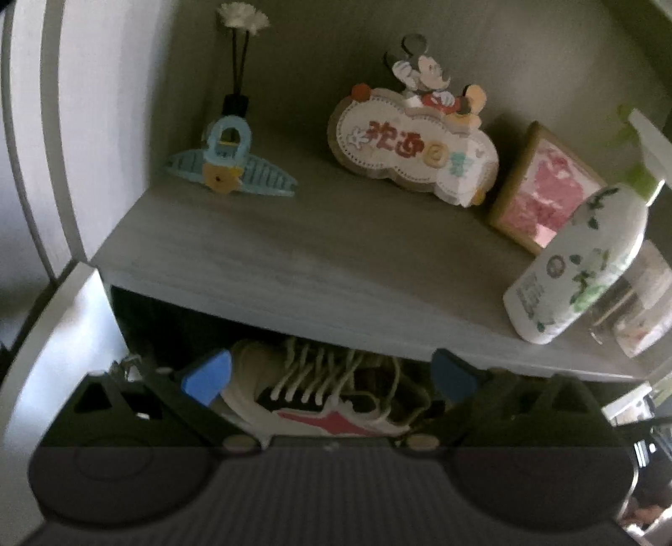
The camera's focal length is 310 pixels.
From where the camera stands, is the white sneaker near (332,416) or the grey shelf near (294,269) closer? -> The grey shelf.
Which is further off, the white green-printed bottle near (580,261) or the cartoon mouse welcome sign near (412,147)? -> The cartoon mouse welcome sign.
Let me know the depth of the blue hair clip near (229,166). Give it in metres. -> 0.216 meters.
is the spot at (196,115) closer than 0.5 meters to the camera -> Yes.
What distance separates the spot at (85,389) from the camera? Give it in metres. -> 0.066 meters.
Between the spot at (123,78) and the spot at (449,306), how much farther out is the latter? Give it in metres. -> 0.107 meters.
